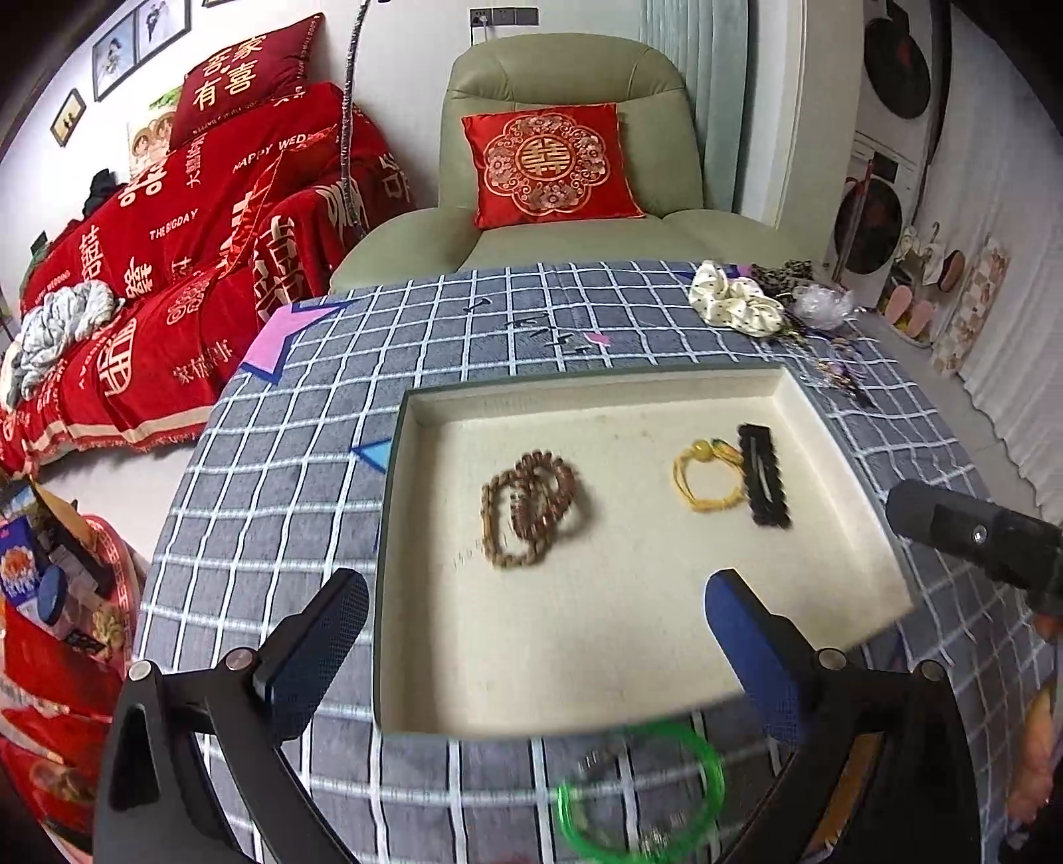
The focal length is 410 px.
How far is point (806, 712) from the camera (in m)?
0.053
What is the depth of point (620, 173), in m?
0.844
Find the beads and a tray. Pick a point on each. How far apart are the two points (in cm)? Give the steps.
Beads: at (535, 508), depth: about 22.7 cm
Tray: at (820, 476), depth: about 24.3 cm
Gap in the image plane: about 20.4 cm
Depth gap = 24.3 - 22.7 = 1.6 cm
Total distance = sqrt(gap in the image plane^2 + depth gap^2) = sqrt(20.4^2 + 1.6^2) = 20.5 cm
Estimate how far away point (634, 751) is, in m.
0.151
